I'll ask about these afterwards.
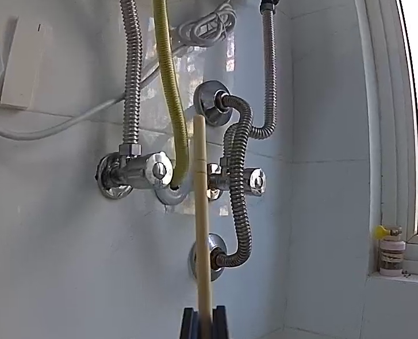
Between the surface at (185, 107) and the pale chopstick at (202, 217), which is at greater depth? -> the surface at (185, 107)
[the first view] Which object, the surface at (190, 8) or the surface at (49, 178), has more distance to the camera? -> the surface at (190, 8)
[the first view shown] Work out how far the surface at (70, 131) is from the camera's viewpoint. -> 32.5 centimetres
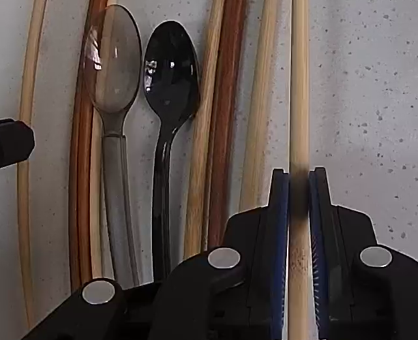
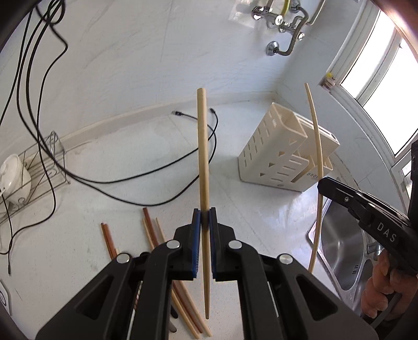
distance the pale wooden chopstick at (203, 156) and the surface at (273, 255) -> 27.7 centimetres
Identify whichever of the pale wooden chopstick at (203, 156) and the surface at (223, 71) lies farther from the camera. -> the surface at (223, 71)
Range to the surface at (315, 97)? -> 51.9 centimetres
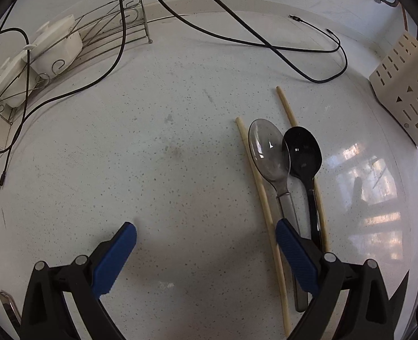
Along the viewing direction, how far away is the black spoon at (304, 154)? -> 12.1 centimetres
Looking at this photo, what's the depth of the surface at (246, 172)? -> 12.8 centimetres
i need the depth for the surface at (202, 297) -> 9.8 centimetres
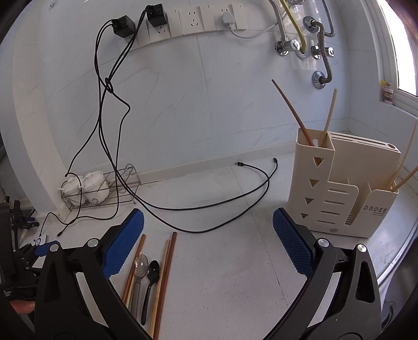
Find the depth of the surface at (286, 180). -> 38.7 centimetres
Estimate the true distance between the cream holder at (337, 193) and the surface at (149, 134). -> 46.3 centimetres
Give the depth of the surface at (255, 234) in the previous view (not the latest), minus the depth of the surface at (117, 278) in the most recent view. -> -10.1 centimetres
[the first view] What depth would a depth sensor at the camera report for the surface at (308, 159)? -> 61.3 centimetres
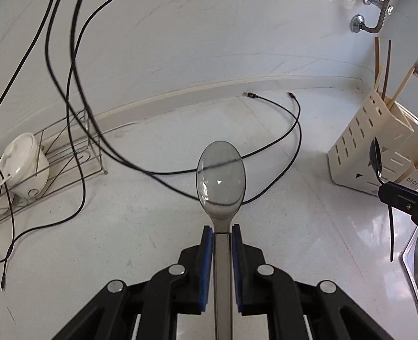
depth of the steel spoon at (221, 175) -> 13.7 centimetres
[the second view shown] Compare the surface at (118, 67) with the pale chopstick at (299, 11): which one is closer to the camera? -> the pale chopstick at (299, 11)
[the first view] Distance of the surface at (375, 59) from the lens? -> 60.1 centimetres
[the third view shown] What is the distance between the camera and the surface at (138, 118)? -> 36.6 centimetres
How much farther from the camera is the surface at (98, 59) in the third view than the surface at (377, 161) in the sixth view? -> 5.2 centimetres
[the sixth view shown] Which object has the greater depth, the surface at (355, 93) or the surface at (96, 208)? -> the surface at (355, 93)
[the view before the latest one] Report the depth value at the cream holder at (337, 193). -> 17.9 centimetres
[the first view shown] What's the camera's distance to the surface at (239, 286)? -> 50.7 centimetres
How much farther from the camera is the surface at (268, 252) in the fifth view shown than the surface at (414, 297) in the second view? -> 16.5 centimetres
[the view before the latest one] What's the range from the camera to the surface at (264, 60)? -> 35.9 centimetres
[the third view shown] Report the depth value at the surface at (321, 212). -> 14.0 centimetres
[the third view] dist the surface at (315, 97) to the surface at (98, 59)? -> 76.4 centimetres
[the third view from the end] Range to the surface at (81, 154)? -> 12.9 centimetres
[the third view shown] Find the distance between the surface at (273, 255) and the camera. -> 28.0 centimetres
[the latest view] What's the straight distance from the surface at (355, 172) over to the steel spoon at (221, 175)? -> 26.4 centimetres
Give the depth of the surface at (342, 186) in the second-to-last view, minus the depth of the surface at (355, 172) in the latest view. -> -9.3 centimetres
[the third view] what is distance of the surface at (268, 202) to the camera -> 34.9 centimetres
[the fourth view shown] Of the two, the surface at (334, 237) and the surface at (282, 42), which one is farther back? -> the surface at (282, 42)
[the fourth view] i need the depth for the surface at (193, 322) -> 9.1 centimetres
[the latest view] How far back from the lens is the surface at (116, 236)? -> 23.8 centimetres
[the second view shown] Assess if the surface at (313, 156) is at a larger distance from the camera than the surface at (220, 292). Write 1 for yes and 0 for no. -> 1
